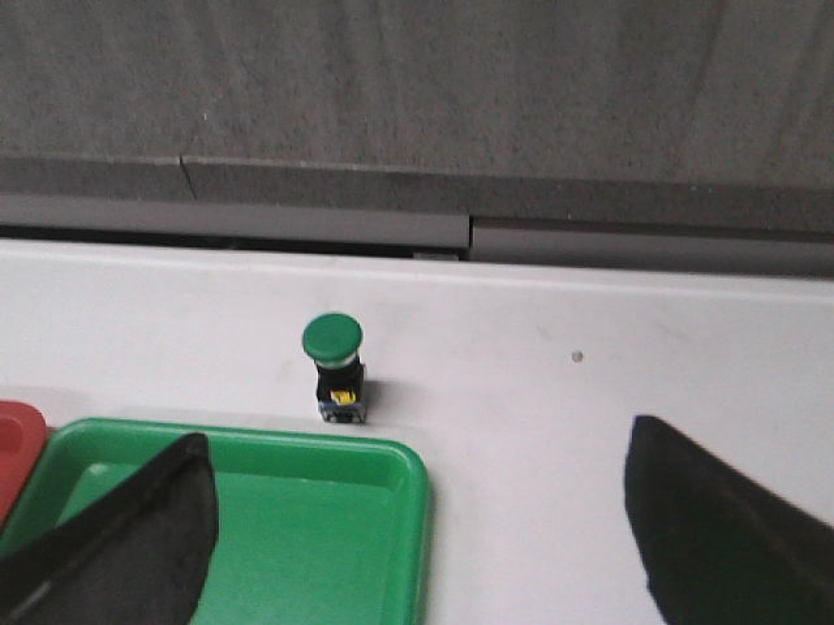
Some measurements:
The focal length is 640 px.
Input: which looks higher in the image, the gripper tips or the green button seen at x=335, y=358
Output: the green button seen at x=335, y=358
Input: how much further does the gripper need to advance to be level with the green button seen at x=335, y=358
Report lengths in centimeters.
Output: 25.6 centimeters
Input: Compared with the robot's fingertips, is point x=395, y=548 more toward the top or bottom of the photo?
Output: bottom
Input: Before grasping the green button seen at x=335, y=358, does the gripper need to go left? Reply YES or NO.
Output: YES
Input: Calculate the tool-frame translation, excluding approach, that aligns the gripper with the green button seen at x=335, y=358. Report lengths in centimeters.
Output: left: 5.2 centimeters; down: 10.2 centimeters
